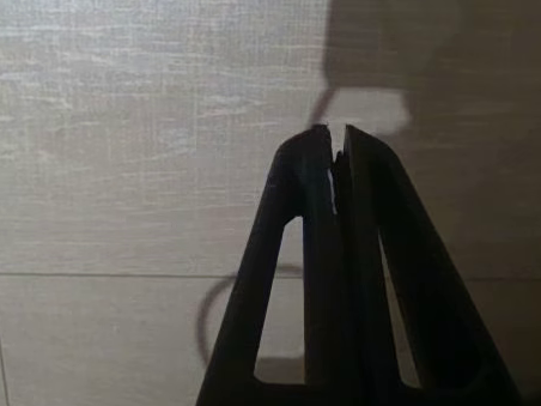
Prompt: Which sits in front relative to the camera, the spot at pixel (35, 363) or the spot at pixel (159, 23)?
Response: spot at pixel (159, 23)

Prompt: Is the spot at pixel (131, 310) farther from the camera than the spot at pixel (474, 42), or is it the other way around?
Response: spot at pixel (131, 310)

Prompt: Measure how far the spot at pixel (35, 363) and the spot at pixel (448, 117) are from each other. Answer in centimetres. Leave out the unit.
Response: 30.6

Prompt: Is the spot at pixel (403, 70) at less than 30 centimetres from the camera?
Response: Nope

Prompt: I want to know how far the spot at pixel (449, 84) is from the camera. Answer in centimetres. Leave out the unit.
Response: 43.7

Prompt: Depth of the spot at pixel (448, 117) from the viewer, in centimetres? Leave out the unit.
Response: 44.4

Prompt: Distance of the spot at pixel (449, 84) relative to the spot at pixel (403, 70), in centimetres? Leave out the unit.
Response: 2.7

